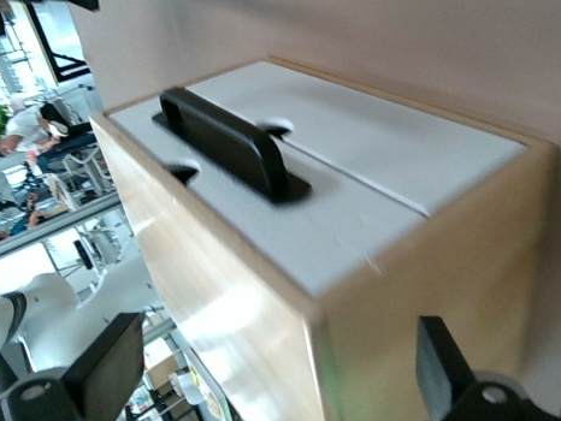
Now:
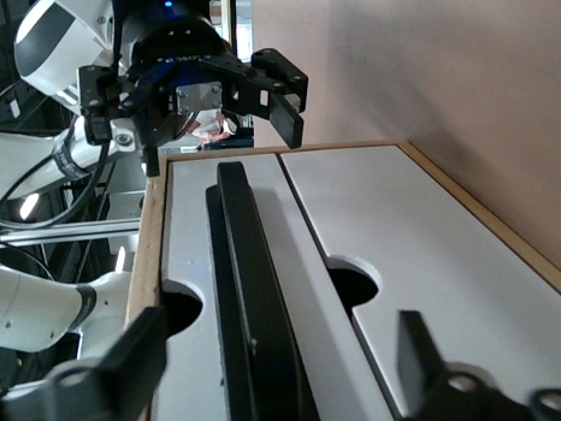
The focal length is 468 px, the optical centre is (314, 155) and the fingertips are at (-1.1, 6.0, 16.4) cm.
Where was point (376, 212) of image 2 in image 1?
[271, 95]
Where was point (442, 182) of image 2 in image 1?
[305, 71]
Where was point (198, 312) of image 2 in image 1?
[196, 174]
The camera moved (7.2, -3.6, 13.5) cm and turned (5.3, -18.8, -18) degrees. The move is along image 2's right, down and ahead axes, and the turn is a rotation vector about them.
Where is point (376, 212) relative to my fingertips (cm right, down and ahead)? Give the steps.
Same point in image 1: (271, 95)
Lens distortion: small
Without the rotation = (271, 95) rotated by (-5.3, 18.8, 18) degrees = (439, 151)
Disparity in x = 439 − 376 = 63 px
Pixels from centre = 439 − 314 = 125 px
Depth = (focal length × move right − pixels from centre × move ahead) / disparity = (468 × 7.2 − 125 × 13.5) / 63 = (3369.6 − 1687.5) / 63 = 1682.1 / 63 = 26.7 cm
Right of the camera = (x − centre x) × depth / focal length = (376 − 314) × 26.7 / 468 = 3.5 cm
Down from the camera = (y − centre y) × depth / focal length = (212 − 155) × 26.7 / 468 = 3.3 cm
Offset = (right, down, depth) − fingertips = (3.5, 3.3, 26.7) − (-1.1, 6.0, 16.4) = (4.6, -2.7, 10.3) cm
Between the fingers? no
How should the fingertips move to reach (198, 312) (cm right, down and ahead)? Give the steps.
Same point in image 1: (196, 174)
Lens distortion: small
Without the rotation = (196, 174) rotated by (-5.3, 18.8, 18) degrees = (343, 203)
Disparity in x = 343 − 198 = 145 px
Pixels from centre = 343 − 314 = 29 px
Depth = (focal length × move right − pixels from centre × move ahead) / disparity = (468 × 7.2 − 29 × 13.5) / 145 = (3369.6 − 391.5) / 145 = 2978.1 / 145 = 20.5 cm
Right of the camera = (x − centre x) × depth / focal length = (198 − 314) × 20.5 / 468 = -5.1 cm
Down from the camera = (y − centre y) × depth / focal length = (312 − 155) × 20.5 / 468 = 6.9 cm
Offset = (right, down, depth) − fingertips = (-5.1, 6.9, 20.5) − (-1.1, 6.0, 16.4) = (-4.0, 0.9, 4.1) cm
Between the fingers? no
